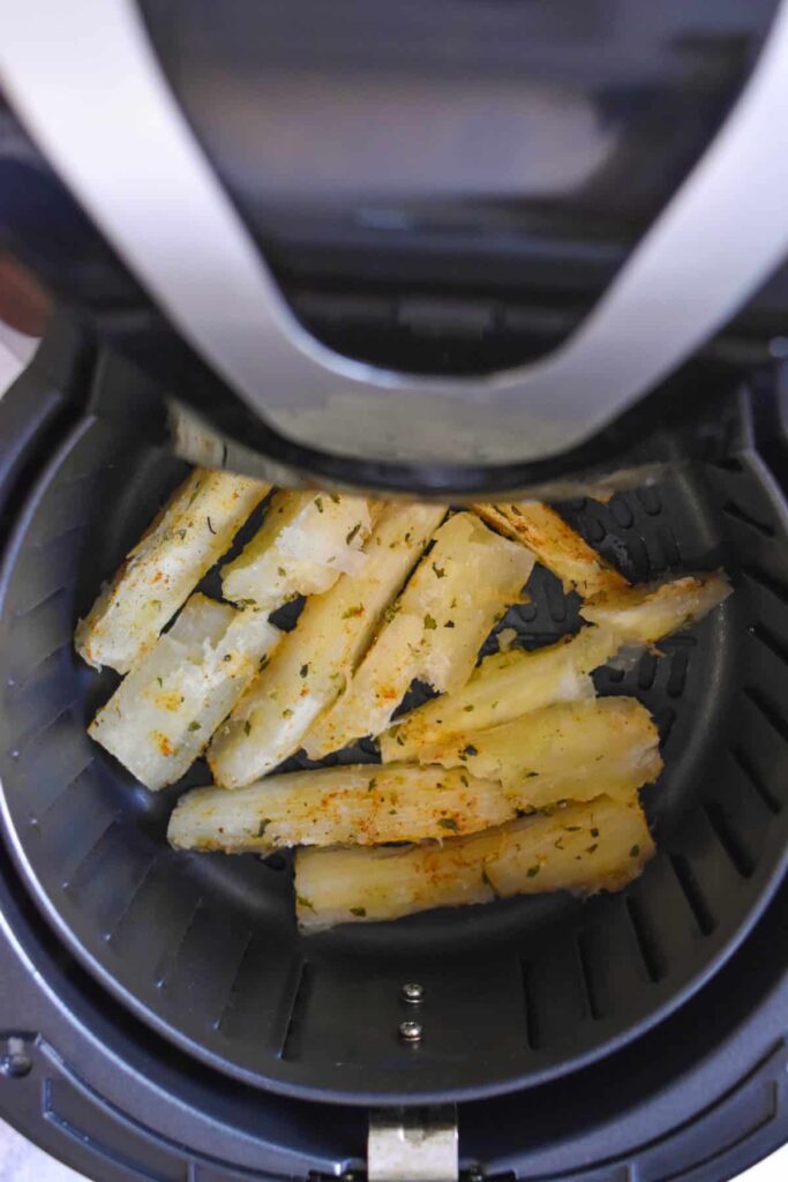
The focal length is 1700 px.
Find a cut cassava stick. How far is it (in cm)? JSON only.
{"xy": [477, 867], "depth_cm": 45.8}
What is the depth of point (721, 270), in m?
0.299
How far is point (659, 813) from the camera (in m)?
0.462
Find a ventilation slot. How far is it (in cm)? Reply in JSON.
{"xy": [298, 1014], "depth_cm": 42.9}
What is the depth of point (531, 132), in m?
0.291
